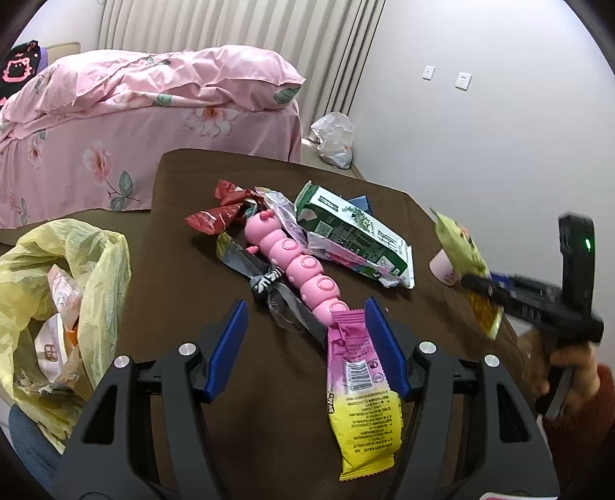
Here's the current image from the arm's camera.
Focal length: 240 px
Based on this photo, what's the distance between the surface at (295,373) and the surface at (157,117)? 19.8 inches
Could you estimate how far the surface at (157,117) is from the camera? 14.2 inches
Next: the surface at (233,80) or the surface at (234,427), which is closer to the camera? the surface at (234,427)
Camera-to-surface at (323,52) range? 62.3 inches
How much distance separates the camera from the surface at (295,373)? 5.9 inches
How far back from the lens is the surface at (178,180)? 10.8 inches
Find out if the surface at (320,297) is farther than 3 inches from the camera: yes
